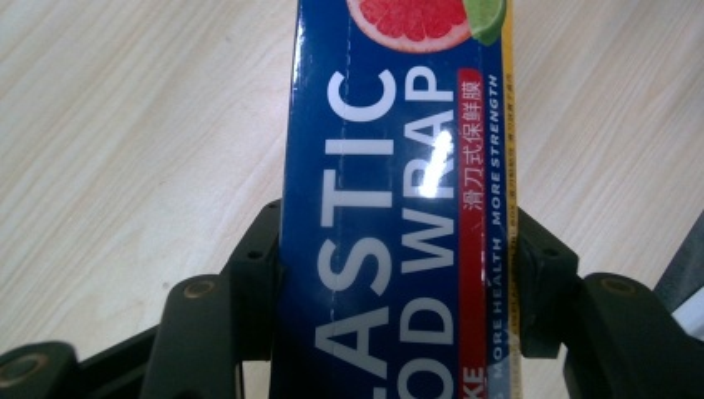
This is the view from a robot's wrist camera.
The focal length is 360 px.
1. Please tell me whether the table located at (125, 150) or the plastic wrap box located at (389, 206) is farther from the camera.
table
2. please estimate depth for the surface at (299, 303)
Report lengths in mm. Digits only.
74
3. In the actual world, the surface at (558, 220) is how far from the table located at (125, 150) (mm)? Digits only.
234
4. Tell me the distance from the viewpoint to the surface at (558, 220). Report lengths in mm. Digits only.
204
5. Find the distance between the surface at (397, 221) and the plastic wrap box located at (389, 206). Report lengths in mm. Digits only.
4
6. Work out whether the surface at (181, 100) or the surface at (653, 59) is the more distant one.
surface at (653, 59)
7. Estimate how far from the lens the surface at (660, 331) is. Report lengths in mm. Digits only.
55
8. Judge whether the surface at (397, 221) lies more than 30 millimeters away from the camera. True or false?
True.
